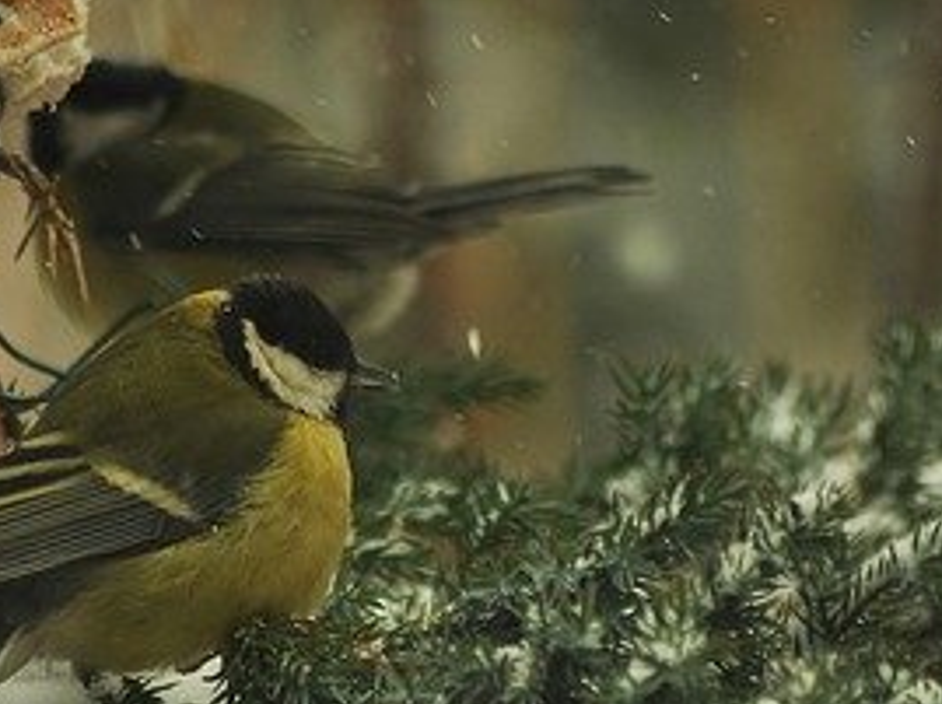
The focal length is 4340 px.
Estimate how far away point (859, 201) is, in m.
1.311
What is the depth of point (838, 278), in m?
1.304
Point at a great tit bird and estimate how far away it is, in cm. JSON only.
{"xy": [250, 201], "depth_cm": 115.6}
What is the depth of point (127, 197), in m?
1.130
